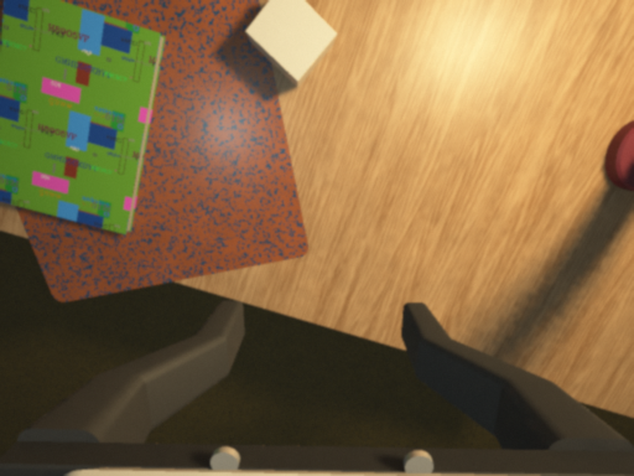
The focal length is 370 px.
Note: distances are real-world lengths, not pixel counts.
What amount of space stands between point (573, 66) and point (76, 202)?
0.599 metres

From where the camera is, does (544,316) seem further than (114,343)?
No

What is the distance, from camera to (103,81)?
1.310 feet

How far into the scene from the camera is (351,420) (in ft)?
4.826

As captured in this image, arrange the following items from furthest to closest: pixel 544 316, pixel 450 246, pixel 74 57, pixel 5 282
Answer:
pixel 5 282
pixel 544 316
pixel 450 246
pixel 74 57

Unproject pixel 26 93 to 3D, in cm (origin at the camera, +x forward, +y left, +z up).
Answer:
(40.0, 31.3, 15.5)

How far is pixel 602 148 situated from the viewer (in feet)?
1.495

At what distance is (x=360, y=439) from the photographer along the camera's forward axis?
4.913 ft

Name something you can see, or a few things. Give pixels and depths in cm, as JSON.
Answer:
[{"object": "box", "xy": [291, 37], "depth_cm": 36.3}, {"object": "book", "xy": [74, 110], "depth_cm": 40.6}]

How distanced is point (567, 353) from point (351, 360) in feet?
3.088

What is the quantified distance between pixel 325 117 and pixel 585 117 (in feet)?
1.024

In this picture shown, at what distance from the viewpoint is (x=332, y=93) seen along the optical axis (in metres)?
0.426

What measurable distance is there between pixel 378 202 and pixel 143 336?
1189 millimetres

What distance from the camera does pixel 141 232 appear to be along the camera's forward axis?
46.0cm

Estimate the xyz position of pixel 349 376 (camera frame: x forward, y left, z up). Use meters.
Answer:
(1.416, -0.125, -0.527)

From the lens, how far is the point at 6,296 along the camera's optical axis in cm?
127.4

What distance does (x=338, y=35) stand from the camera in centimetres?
41.0
